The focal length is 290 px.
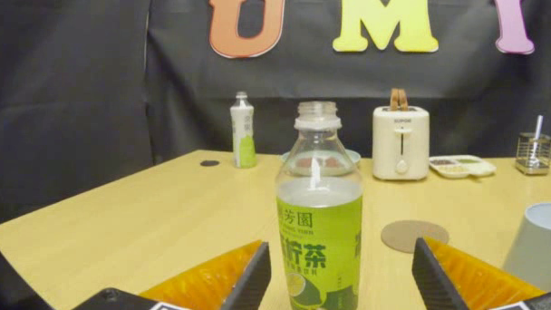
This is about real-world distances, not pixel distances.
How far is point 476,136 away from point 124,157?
1174 millimetres

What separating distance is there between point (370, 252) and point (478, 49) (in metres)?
0.843

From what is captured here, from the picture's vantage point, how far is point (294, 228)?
174 mm

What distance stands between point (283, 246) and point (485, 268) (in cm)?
13.0

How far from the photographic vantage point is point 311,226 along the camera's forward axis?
168 millimetres

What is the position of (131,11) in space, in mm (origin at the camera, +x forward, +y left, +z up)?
(815, 549, 541)

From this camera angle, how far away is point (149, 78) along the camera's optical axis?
3.119ft

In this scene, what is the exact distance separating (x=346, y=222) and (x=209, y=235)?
0.910 feet

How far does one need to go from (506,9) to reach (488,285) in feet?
3.614

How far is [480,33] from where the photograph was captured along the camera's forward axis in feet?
2.284

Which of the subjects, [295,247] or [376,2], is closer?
[295,247]

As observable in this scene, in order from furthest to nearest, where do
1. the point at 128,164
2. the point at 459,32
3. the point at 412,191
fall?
1. the point at 128,164
2. the point at 459,32
3. the point at 412,191

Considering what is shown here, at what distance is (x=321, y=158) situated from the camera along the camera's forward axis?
172 mm

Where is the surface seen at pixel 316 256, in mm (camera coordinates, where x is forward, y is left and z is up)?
(173, -23, -74)

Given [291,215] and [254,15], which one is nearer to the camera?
[291,215]

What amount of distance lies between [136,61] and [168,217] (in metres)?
0.725

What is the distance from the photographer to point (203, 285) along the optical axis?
10.7cm

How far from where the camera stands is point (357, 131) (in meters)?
0.868

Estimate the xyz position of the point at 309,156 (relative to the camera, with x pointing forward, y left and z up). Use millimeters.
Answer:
(173, -20, -1)

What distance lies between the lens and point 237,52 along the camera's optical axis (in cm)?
91.4

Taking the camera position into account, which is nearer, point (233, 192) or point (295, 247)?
point (295, 247)

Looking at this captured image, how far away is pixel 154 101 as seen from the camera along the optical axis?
3.189 feet

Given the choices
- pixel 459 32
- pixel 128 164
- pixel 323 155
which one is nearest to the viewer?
pixel 323 155
